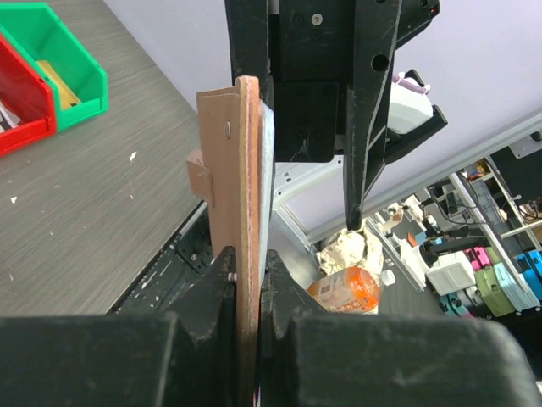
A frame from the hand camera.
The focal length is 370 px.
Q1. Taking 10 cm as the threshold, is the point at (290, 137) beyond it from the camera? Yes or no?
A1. yes

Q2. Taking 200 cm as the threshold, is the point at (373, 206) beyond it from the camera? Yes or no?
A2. no

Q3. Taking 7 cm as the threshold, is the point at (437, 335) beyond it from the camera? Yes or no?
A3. no

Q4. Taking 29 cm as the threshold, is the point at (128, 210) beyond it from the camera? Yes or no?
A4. yes

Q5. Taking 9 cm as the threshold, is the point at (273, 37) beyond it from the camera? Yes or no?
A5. yes

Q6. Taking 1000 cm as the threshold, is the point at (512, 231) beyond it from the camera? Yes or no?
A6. no

